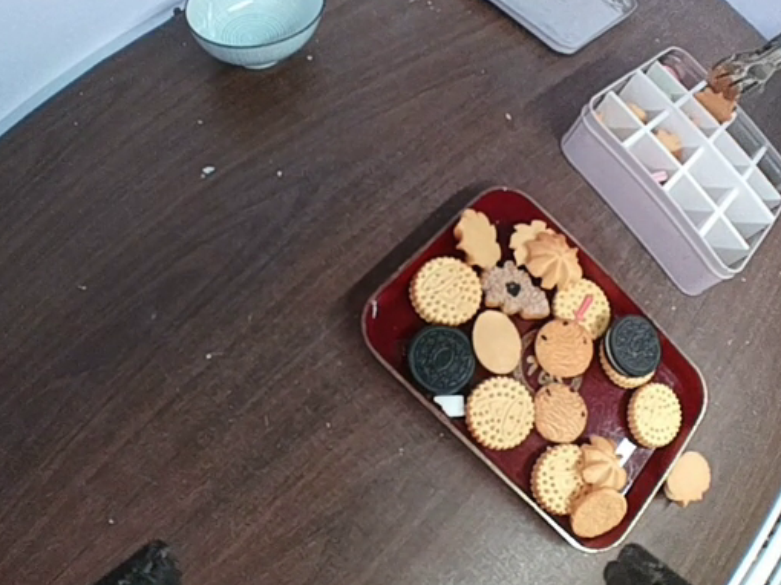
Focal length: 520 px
To move the white divided box at [728, 183] farther from the frame's centre, would a right or left pan of the camera help?
Answer: Left.
The pale ribbed bowl at [250, 14] would linger in the frame longest under a pan in which direction, right or left?
Answer: Left.
Which way should the pale ribbed bowl at [250, 14] slide to get closer to the centre of the photo, right or left?
Answer: Right.
